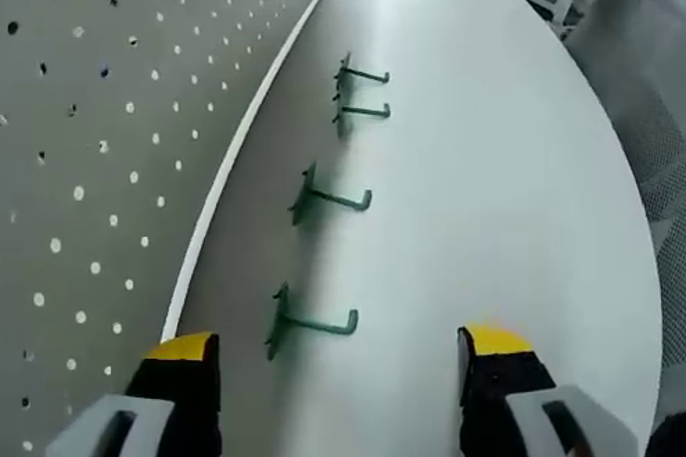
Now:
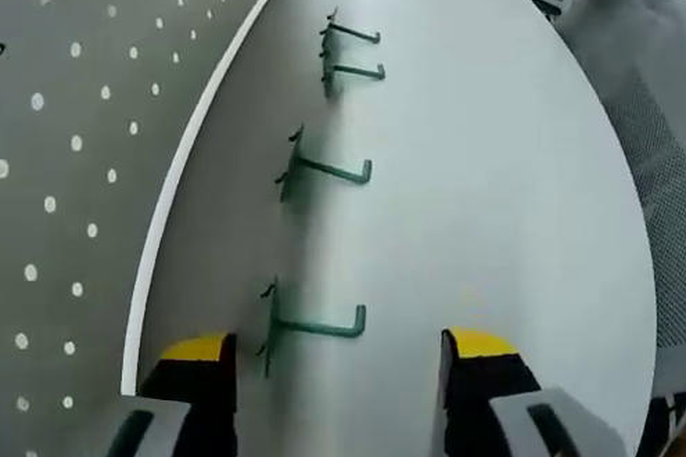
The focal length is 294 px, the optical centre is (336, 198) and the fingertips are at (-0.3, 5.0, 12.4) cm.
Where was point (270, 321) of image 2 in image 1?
[276, 318]
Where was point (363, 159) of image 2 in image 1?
[364, 190]
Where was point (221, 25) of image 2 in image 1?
[246, 76]
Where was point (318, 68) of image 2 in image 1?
[331, 110]
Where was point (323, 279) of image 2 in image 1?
[325, 287]
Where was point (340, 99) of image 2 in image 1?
[350, 136]
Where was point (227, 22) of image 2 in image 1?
[253, 73]
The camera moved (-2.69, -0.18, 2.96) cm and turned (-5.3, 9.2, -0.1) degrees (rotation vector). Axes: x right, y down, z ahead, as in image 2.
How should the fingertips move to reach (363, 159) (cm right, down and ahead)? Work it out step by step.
In image 1: (364, 190)
Lens distortion: small
With the camera's turn undone = (364, 190) rotated by (5.3, -9.2, 0.1) degrees = (317, 163)
Shift in x = 317 - 363 = -46 px
Pixels from centre = 317 - 336 = -19 px
Depth = (focal length · move right - pixels from centre · move ahead) / shift = (294 · (-2.69) - (-19) · 2.96) / (-46) = (-790.86 - (-56.24)) / (-46) = -734.62 / (-46) = 16.0 cm
Right of the camera = (x - centre x) · depth / focal length = (363 - 336) · 16.0 / 294 = 1.5 cm
Down from the camera = (y - centre y) · depth / focal length = (159 - 198) · 16.0 / 294 = -2.1 cm
Offset = (right, down, depth) - fingertips = (1.5, -2.1, 16.0) - (-0.3, 5.0, 12.4) = (1.8, -7.1, 3.6) cm
Would closing now pinch that exact spot? no
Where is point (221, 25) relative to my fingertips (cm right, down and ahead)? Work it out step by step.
In image 1: (246, 76)
Lens distortion: too large to triangulate
Estimated depth ≈ 17.8 cm
Right of the camera ≈ -8.5 cm
Down from the camera ≈ -12.8 cm
Offset = (right, down, depth) - fingertips = (-8.5, -12.8, 17.8) - (-0.3, 5.0, 12.4) = (-8.2, -17.8, 5.4) cm
Would closing now pinch that exact spot? no
